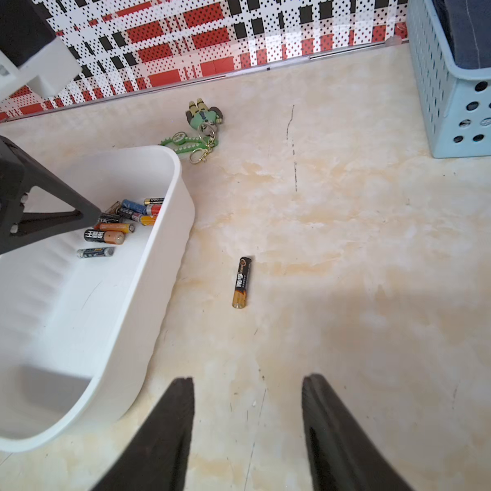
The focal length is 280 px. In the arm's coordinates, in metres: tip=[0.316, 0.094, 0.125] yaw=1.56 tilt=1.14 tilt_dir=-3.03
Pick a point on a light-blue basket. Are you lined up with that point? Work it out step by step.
Light-blue basket: at (485, 111)
Going straight down, the gripper lands at: (288, 435)
Offset right in the picture ≈ 0.180 m
Offset up in the picture ≈ 0.193 m
Picture right, in the arm's axes = (cos(yaw), sin(yaw)) = (cos(1.56), sin(1.56)) = (0.011, 1.000)
Picture up, in the arm's axes = (-sin(yaw), cos(yaw)) = (-1.000, 0.011)
Move = offset right × picture right + offset up × picture up = 0.180 × (0.011, 1.000) + 0.193 × (-1.000, 0.011) = (-0.191, 0.182) m
Goal = tip + move = (0.316, 0.094) + (-0.191, 0.182) = (0.125, 0.276) m
Distance to move = √((-0.191)² + 0.182²) = 0.264 m
Lined up (within 0.02 m)? 0.264 ≥ 0.02, so no
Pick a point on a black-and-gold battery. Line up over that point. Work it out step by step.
Black-and-gold battery: at (243, 274)
Going straight down, the gripper lands at: (288, 435)
Offset right in the picture ≈ -0.029 m
Offset up in the picture ≈ 0.112 m
Picture right, in the arm's axes = (cos(yaw), sin(yaw)) = (cos(1.56), sin(1.56)) = (0.011, 1.000)
Picture up, in the arm's axes = (-sin(yaw), cos(yaw)) = (-1.000, 0.011)
Move = offset right × picture right + offset up × picture up = -0.029 × (0.011, 1.000) + 0.112 × (-1.000, 0.011) = (-0.112, -0.028) m
Goal = tip + move = (0.316, 0.094) + (-0.112, -0.028) = (0.204, 0.066) m
Distance to move = √((-0.112)² + (-0.028)²) = 0.115 m
Lined up to begin with (within 0.02 m)? 0.115 ≥ 0.02, so no
